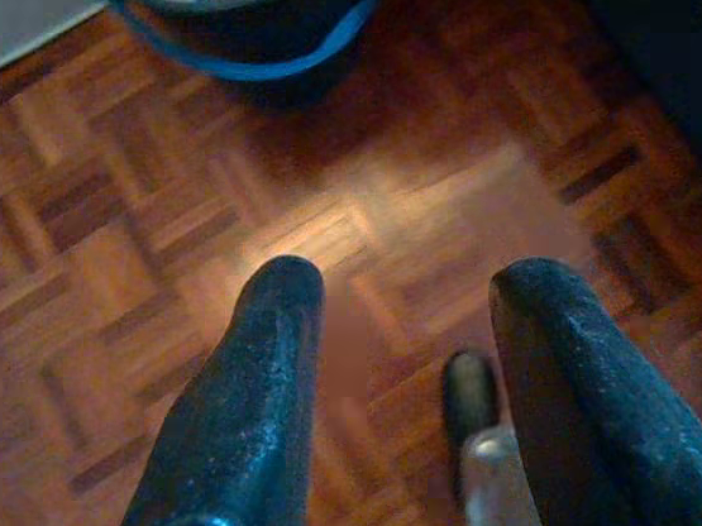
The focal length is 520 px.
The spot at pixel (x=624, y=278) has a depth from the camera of 670mm.
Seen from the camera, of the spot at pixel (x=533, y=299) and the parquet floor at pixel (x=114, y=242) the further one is the parquet floor at pixel (x=114, y=242).
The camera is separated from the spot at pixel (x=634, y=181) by 695mm.
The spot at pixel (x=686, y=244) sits 676mm from the camera.
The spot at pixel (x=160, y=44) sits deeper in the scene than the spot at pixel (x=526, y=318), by 412mm.
